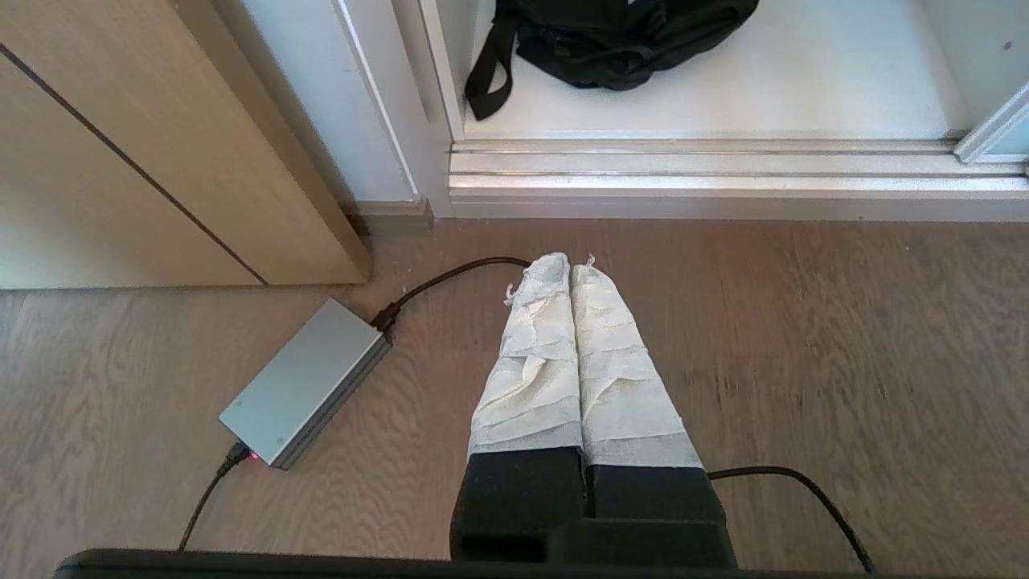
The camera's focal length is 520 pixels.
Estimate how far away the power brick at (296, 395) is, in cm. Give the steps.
Actual size ~ 22.0 cm
Edges: (248, 448), (365, 321)
Apparent size = sqrt((365 - 248)**2 + (448 - 321)**2) = 173 px
Distance = focal length * actual size / apparent size = 520 * 22.0 / 173 = 66.1 cm
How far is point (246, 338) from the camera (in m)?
0.795
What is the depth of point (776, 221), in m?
0.831
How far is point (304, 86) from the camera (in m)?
0.587
